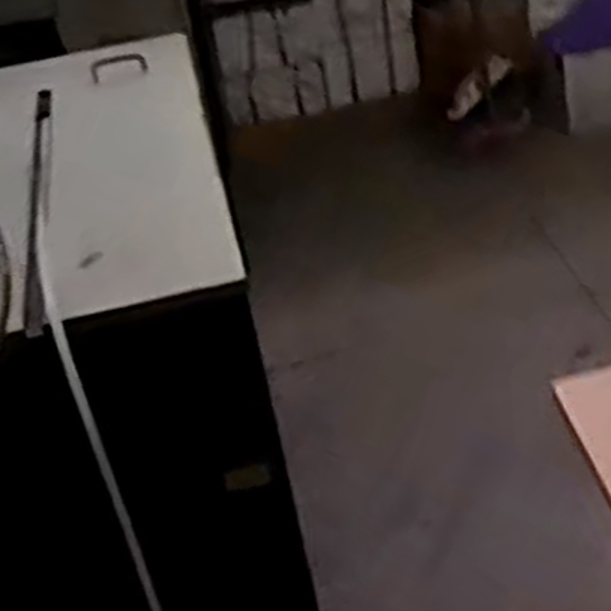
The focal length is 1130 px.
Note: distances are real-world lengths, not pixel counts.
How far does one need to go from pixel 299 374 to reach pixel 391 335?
204 mm

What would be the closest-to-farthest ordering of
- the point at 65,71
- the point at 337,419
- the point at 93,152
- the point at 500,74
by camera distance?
1. the point at 93,152
2. the point at 65,71
3. the point at 337,419
4. the point at 500,74

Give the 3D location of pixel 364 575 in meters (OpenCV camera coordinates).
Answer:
(0.091, 0.417, 1.753)

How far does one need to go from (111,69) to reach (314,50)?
0.976 metres

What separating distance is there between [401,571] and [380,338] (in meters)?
0.546

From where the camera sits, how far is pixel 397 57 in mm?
2707

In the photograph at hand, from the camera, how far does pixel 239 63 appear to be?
104.87 inches

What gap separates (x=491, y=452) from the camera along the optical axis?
190.6cm

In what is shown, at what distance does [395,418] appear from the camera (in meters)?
2.006

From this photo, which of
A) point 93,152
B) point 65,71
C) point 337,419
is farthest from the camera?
point 337,419

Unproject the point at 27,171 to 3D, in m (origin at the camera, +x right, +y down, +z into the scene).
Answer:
(-0.388, -0.188, 1.610)

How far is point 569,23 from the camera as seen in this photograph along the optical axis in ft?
8.791

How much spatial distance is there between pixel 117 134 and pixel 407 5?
3.958 ft

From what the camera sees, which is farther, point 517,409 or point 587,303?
point 587,303

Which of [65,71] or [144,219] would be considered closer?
[144,219]

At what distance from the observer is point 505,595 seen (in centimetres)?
169.0

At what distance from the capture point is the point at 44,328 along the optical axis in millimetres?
1314

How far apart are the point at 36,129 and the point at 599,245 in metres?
1.349

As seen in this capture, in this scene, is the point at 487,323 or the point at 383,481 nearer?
the point at 383,481

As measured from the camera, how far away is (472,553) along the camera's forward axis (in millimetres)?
1755

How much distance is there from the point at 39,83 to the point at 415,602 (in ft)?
3.257

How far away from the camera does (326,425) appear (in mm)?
2027

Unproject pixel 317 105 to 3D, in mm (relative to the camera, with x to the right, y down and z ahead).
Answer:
(29, -491, 2762)
